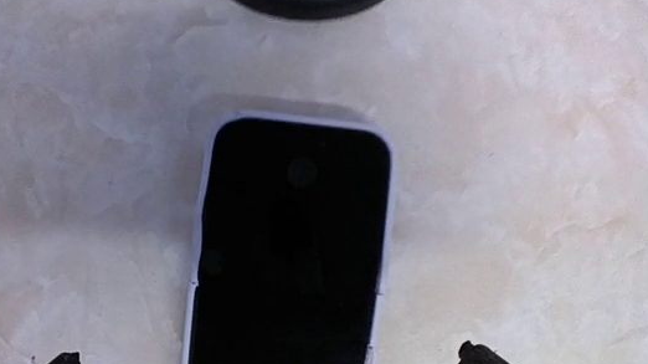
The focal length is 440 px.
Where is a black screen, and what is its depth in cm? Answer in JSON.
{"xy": [289, 287], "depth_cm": 16.3}
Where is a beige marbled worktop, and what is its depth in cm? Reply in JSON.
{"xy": [32, 112], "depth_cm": 18.9}
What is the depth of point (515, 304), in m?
0.169
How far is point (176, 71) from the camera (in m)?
0.187
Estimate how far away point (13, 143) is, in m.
0.188
